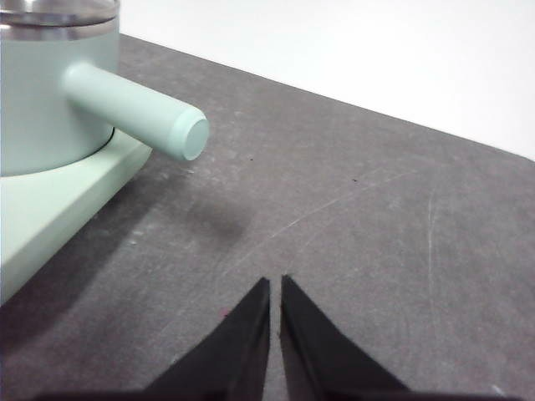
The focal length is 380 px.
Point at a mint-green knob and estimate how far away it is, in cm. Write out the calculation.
Position in the image: (173, 127)
Opposite edges: (65, 75), (205, 142)
Apparent size = sqrt((205 - 65)**2 + (142 - 75)**2) = 155 px
True size ~ 8.7 cm
Depth = focal length * true size / apparent size = 380 * 8.7 / 155 = 21.3 cm
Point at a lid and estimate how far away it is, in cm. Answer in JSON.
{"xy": [42, 12], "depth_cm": 19.1}
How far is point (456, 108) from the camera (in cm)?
68.2
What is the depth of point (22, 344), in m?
0.20
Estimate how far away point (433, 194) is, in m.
0.48
